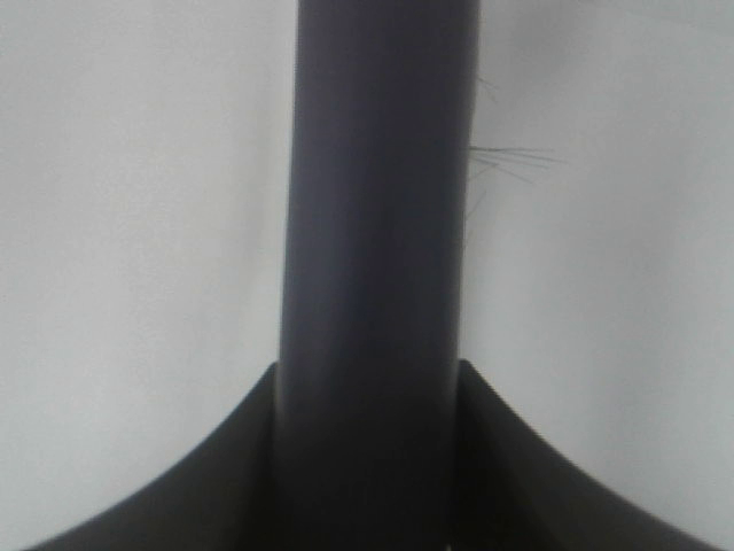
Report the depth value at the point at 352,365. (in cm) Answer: 8.7cm
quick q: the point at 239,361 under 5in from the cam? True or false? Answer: False
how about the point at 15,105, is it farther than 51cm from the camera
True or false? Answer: False
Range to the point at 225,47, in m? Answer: 0.216m
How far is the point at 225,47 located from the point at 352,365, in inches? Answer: 6.6in
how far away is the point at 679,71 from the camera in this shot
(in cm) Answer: 23.2cm
